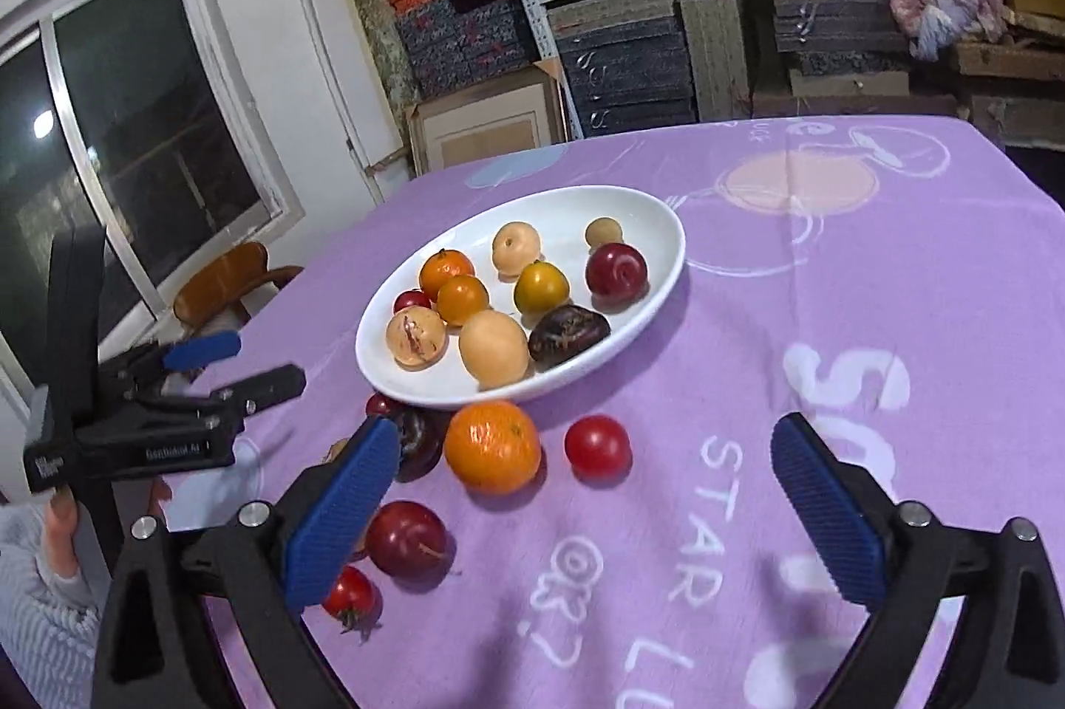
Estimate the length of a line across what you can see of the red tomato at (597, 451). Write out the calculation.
Real span ≈ 3.0 cm
Edges: (567, 459), (630, 443)
Span in the image = √((630 - 567)² + (459 - 443)²) = 65 px
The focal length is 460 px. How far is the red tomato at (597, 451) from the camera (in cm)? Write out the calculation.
Depth = focal length · real span / span in the image = 460 · 3.0 / 65 = 21.2 cm
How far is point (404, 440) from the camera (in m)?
0.24
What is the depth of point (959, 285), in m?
0.23
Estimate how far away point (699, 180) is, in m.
0.45
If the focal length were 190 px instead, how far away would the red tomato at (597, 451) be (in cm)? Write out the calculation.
Depth = focal length · real span / span in the image = 190 · 3.0 / 65 = 8.8 cm
